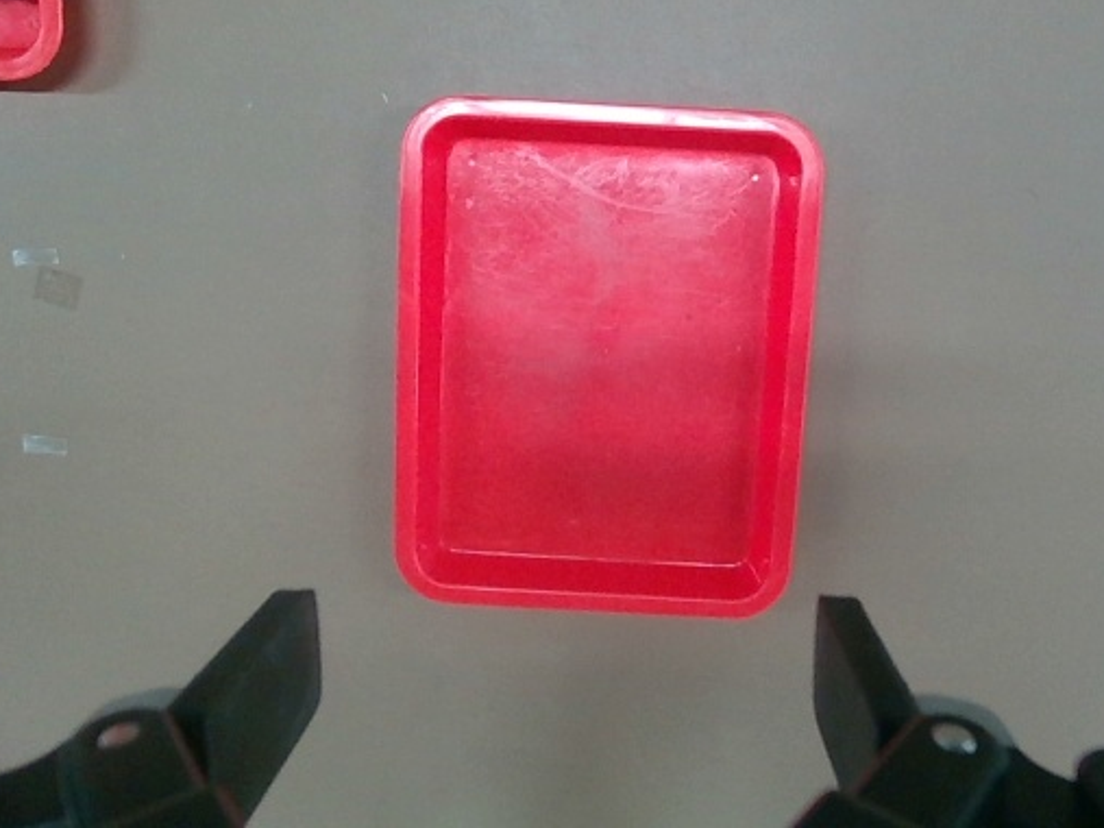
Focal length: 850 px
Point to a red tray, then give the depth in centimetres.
[419, 351], 54 cm
